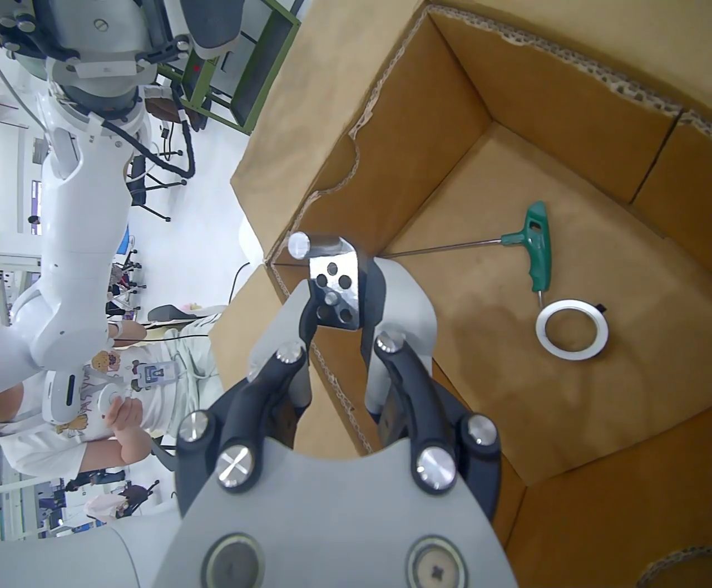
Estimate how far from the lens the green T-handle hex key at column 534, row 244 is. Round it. 22 cm
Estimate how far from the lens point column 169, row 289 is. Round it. 262 cm
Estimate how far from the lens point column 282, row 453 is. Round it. 6 cm
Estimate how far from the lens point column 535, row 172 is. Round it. 23 cm
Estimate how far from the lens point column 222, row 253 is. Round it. 192 cm
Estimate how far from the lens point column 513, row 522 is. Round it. 20 cm
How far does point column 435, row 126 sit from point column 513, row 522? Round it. 35 cm
